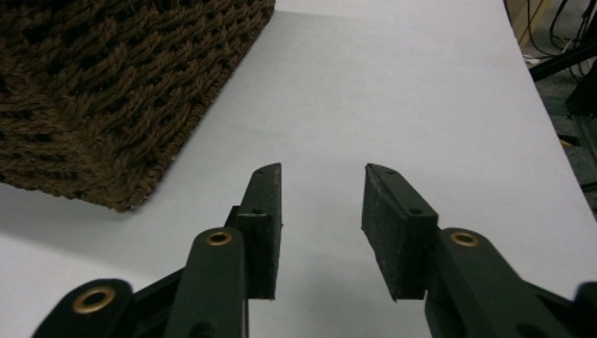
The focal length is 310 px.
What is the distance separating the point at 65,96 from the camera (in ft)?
0.350

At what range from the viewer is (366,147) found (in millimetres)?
180

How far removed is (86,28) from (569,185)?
23.1cm

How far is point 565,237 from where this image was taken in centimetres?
13.8

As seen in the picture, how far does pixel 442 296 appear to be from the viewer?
6.6 centimetres

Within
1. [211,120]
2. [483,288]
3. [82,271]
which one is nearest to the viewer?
[483,288]

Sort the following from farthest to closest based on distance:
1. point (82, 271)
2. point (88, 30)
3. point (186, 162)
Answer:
1. point (186, 162)
2. point (82, 271)
3. point (88, 30)

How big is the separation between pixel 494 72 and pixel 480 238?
21.0 centimetres

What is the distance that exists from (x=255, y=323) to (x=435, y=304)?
0.075m

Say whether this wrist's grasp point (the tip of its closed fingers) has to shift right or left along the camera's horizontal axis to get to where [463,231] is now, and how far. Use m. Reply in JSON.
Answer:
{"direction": "right", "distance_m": 0.030}

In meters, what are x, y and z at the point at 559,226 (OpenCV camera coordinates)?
(0.123, 0.026, 0.142)

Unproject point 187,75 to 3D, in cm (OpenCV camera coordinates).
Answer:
(-6.3, -5.5, 17.7)

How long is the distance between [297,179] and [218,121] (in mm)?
70

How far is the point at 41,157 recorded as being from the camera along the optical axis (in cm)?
13.3

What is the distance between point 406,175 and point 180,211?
0.119 metres

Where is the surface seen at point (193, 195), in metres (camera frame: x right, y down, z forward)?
(-0.054, 0.013, 0.160)

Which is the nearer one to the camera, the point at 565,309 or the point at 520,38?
the point at 565,309

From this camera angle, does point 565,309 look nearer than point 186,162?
Yes

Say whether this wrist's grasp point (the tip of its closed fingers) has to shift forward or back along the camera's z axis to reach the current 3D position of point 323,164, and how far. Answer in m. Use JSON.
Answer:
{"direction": "forward", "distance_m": 0.059}

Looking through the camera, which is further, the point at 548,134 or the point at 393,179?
the point at 548,134

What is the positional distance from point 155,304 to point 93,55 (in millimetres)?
99

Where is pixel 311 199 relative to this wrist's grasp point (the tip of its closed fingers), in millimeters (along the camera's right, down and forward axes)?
(-2, 7, 44)

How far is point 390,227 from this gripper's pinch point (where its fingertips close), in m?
0.037

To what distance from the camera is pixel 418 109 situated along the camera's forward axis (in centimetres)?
20.1

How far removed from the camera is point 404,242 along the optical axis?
7.3 centimetres

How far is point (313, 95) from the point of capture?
0.702ft

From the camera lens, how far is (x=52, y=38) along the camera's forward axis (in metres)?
0.101
